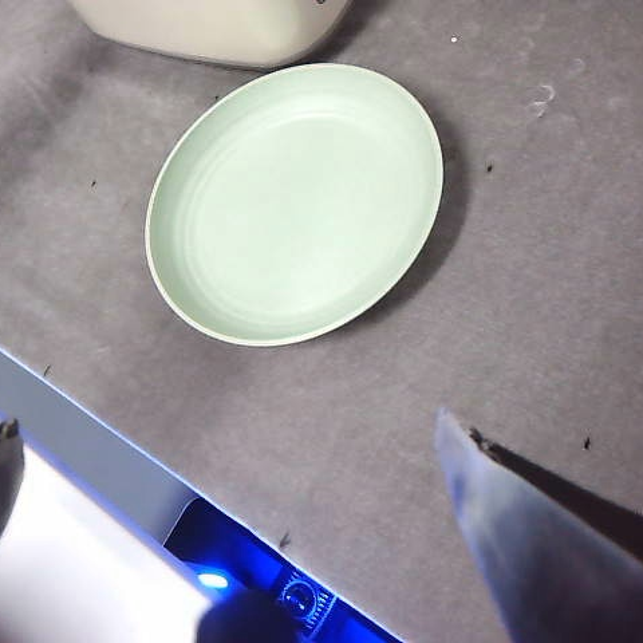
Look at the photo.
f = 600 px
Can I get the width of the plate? about 7.7 inches
